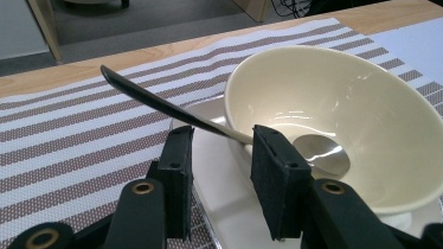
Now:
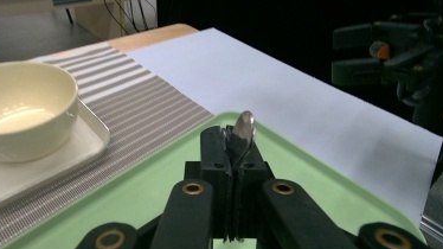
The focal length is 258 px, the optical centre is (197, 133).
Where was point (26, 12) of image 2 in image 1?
out of view
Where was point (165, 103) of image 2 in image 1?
out of view
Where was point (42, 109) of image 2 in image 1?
[308, 117]
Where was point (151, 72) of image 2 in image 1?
[420, 74]
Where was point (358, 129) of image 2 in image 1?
out of view
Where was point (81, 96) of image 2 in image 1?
hidden
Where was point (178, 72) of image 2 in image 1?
out of view
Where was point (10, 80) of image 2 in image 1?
[287, 71]
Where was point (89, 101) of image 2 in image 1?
hidden
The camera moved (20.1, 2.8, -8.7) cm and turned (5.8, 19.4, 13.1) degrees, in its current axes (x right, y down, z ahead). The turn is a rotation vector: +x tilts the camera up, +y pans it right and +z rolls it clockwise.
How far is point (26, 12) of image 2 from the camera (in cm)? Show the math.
Match in image 1: out of view, so can't triangulate
Depth ~ 122.6 cm
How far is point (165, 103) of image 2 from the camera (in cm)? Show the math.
Match in image 1: out of view, so can't triangulate
Depth ~ 38.4 cm
